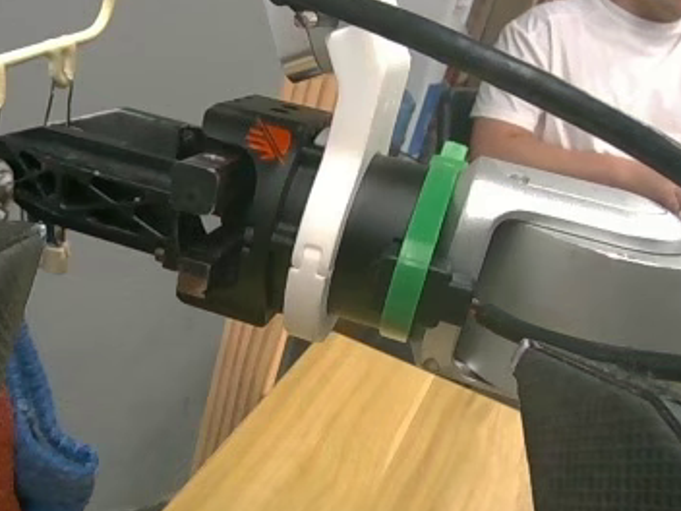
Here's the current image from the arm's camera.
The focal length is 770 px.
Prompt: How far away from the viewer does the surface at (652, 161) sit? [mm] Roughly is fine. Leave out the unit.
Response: 152

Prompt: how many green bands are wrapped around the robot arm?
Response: there's one green band.

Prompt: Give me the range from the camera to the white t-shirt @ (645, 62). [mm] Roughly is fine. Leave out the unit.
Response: 1139

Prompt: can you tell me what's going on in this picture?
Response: a silver robot arm with a black gripper reaches over a light wooden surface, with a person in the background and a hanger-like thing at the upper left.

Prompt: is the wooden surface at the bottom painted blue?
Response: no, it's a light natural wood color

